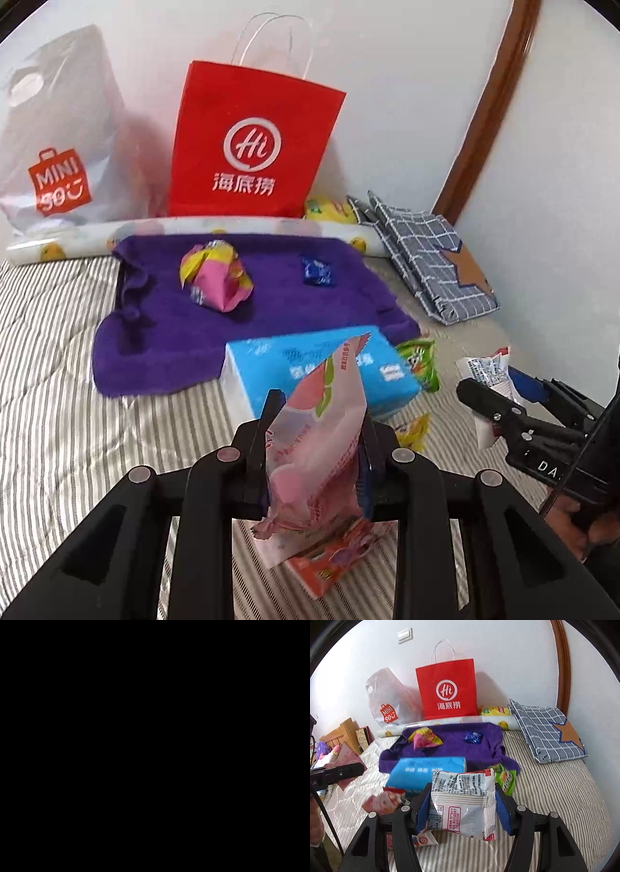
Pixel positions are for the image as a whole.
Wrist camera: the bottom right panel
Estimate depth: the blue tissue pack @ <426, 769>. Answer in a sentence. The blue tissue pack @ <426, 769> sits about 214 millimeters away.
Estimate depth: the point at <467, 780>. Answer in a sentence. The point at <467, 780> sits about 107 millimeters away.
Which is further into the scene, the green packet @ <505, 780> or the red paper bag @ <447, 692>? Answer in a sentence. It's the red paper bag.
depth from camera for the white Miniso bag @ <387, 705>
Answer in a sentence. The depth is 412 millimeters.
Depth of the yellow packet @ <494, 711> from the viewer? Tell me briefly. Estimated at 477 millimeters.
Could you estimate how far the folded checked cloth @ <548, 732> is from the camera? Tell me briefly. Around 335 millimeters.
